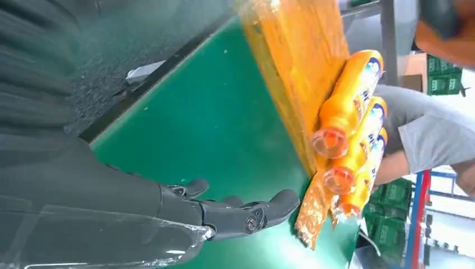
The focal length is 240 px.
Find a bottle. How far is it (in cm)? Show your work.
Location: (343, 109)
Endpoints: (331, 95), (365, 111)
Size in the image = √((365 - 331)² + (111 - 95)²) = 38 px
Real size ≈ 7.7 cm
Depth = focal length · real size / size in the image = 240 · 7.7 / 38 = 48.6 cm
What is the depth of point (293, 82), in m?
0.391
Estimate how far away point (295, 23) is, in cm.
37.8
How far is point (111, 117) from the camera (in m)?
0.192
